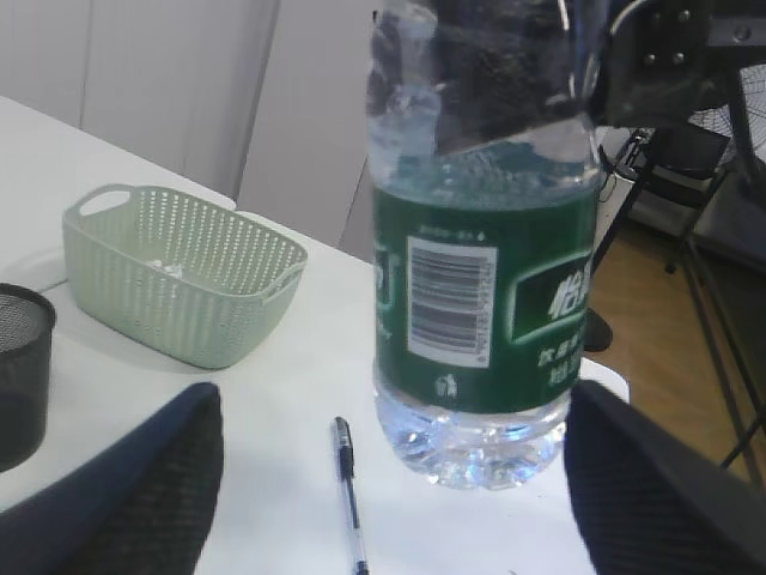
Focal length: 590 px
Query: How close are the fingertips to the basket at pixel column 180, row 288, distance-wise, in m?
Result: roughly 0.412 m
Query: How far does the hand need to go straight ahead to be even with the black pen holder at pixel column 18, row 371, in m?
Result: roughly 0.218 m
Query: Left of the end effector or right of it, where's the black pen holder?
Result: left
